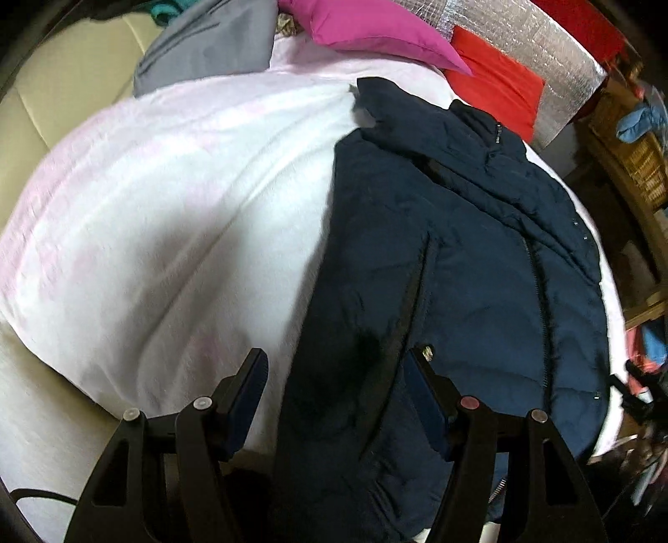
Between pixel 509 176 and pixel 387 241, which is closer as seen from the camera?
pixel 387 241

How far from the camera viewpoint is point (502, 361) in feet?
0.506

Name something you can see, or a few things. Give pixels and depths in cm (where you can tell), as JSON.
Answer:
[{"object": "red pillow", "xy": [496, 79]}, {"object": "navy quilted jacket", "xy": [459, 272], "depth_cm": 17.5}, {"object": "wicker shelf", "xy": [638, 154]}, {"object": "silver foil panel", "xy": [521, 37]}, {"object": "pink pillow", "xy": [368, 29]}]

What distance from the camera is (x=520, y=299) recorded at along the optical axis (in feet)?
0.612

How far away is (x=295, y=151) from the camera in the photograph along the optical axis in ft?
0.717

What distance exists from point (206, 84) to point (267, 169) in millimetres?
281

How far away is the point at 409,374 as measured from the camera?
0.101 metres

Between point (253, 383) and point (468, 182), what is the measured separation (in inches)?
10.16

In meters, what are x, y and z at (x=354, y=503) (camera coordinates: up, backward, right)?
(-0.126, -0.110, 0.013)

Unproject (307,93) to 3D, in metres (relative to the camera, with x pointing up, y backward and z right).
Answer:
(0.269, -0.281, -0.035)

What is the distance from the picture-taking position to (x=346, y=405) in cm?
13.3

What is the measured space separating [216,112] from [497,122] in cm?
44.4

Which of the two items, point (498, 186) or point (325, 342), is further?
point (498, 186)

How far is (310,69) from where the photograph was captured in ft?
1.235

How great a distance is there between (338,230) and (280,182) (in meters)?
0.070

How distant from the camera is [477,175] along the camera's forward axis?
220 mm

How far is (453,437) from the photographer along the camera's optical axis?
63 millimetres

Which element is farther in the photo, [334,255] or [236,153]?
[236,153]
